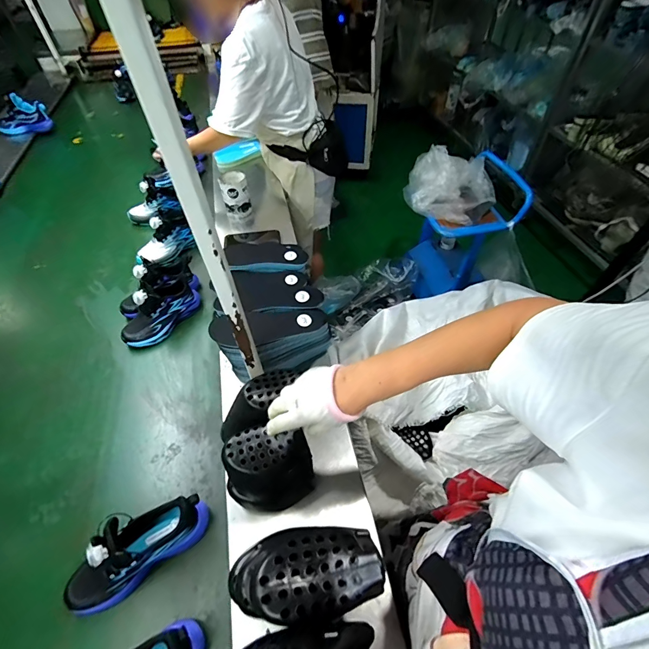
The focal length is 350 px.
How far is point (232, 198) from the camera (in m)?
1.081
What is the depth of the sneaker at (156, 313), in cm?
84.3
